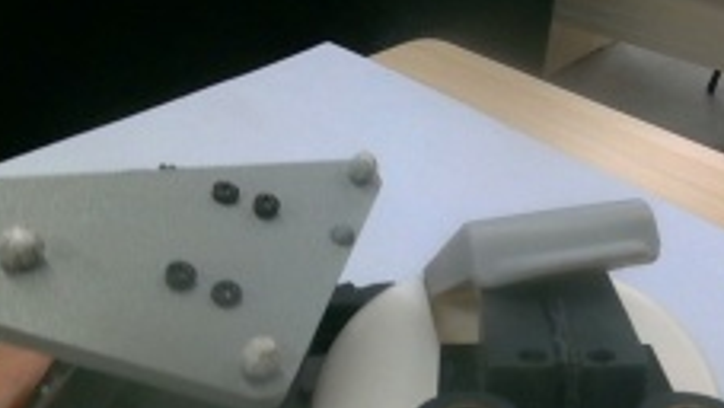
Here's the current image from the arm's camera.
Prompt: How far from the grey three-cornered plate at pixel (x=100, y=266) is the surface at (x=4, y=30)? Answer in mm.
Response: That's roughly 711 mm.

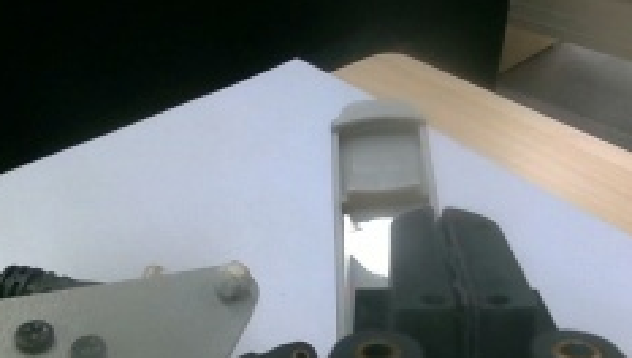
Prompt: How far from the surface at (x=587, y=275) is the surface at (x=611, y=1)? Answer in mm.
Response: That's roughly 1303 mm.

